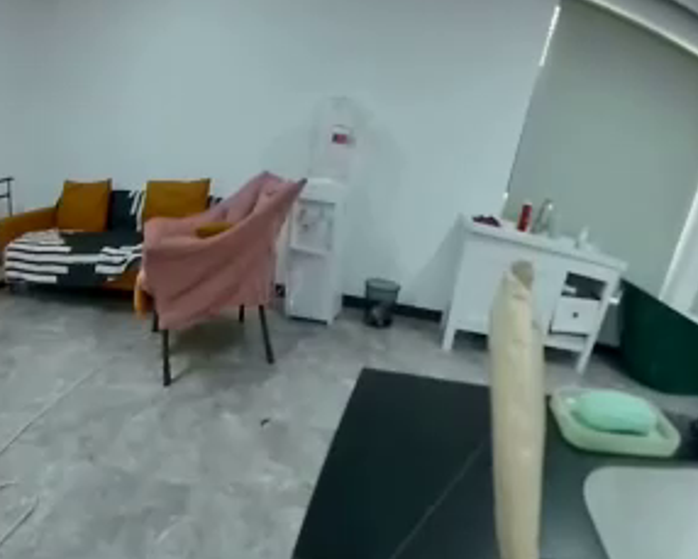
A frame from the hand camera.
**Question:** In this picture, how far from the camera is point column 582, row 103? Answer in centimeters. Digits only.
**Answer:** 213.5

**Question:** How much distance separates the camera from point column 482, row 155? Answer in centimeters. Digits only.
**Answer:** 229.4

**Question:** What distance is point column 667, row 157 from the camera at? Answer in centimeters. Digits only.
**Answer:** 204.2

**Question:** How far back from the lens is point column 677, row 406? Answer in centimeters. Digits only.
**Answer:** 156.7

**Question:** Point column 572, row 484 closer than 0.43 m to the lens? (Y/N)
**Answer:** Y

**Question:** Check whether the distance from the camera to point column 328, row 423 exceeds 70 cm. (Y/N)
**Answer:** Y

